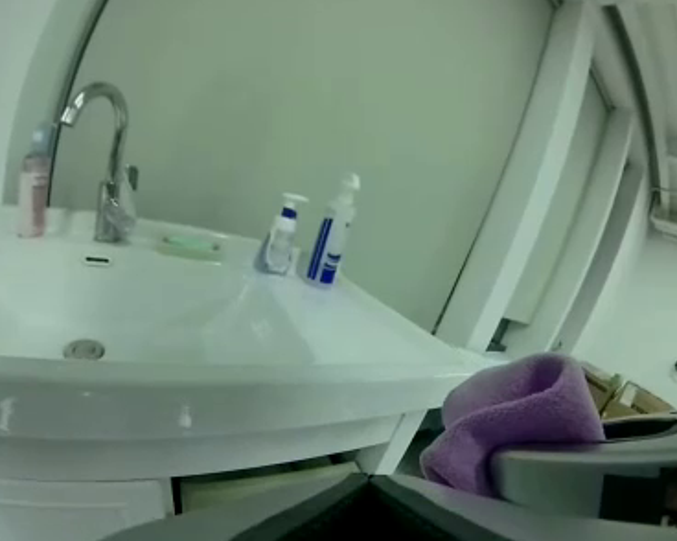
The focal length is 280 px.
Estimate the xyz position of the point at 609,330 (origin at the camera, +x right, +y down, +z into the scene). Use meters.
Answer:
(3.487, 0.570, 2.589)

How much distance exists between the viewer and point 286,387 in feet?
0.60

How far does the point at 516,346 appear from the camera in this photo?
6.043ft

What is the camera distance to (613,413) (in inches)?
61.80

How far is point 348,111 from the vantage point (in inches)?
32.61

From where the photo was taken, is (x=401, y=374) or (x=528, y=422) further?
(x=401, y=374)

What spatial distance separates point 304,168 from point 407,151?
38.1cm

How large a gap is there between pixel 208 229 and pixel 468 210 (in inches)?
40.62

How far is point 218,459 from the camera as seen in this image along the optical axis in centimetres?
21.4

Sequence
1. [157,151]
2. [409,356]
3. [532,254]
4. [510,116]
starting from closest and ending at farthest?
[409,356], [157,151], [510,116], [532,254]

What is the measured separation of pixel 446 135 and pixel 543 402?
3.736 feet

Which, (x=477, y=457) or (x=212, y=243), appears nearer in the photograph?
(x=477, y=457)

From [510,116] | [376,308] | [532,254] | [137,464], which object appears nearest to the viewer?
[137,464]

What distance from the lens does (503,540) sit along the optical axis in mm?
36

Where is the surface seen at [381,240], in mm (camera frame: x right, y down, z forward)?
(158, -115, 1036)

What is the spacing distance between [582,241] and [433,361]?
82.36 inches

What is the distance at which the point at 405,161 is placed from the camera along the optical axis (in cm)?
97.2

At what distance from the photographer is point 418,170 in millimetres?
1008

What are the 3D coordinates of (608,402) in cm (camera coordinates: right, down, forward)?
(241.1, 103.4, 162.6)

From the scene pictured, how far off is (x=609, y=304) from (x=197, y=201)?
3.63 m

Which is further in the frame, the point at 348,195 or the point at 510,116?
the point at 510,116

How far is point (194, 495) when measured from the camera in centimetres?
24.1

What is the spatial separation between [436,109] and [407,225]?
446mm
